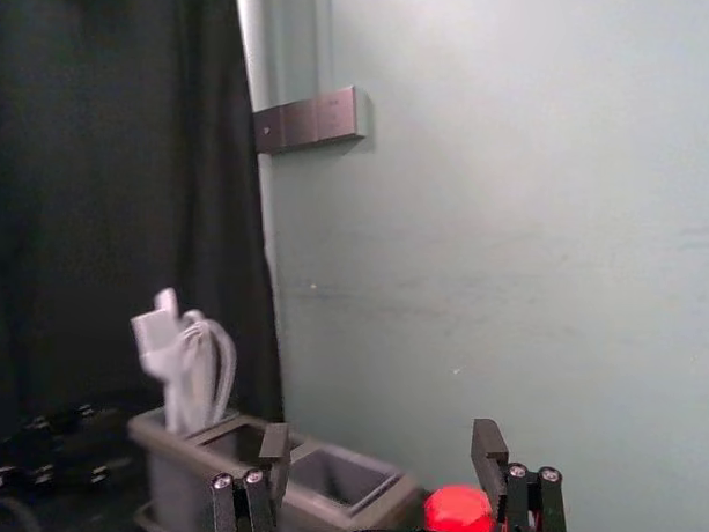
what is distance of the red cap seen at column 457, row 512 to the camera
No need to be exact.
22 cm
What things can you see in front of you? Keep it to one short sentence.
I see a divided container, a bundled cable, a curtain, a wall, a rounded red object and my gripper fingers.
how far away is pixel column 635, row 268 from the point seen at column 310, row 122
No need to be exact.
60 cm
Is it pixel column 635, row 268 or the point seen at column 310, row 122 that's farther from the camera?
the point seen at column 310, row 122
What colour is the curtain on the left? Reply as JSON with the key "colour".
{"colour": "black"}
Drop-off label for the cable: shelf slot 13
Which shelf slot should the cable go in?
Shelf slot 13
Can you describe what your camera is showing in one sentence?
Between my dark gripper fingers I see a rounded red object and a grey divided container holding a bundled white cable, in front of a pale blue-green wall with a black curtain on the left.
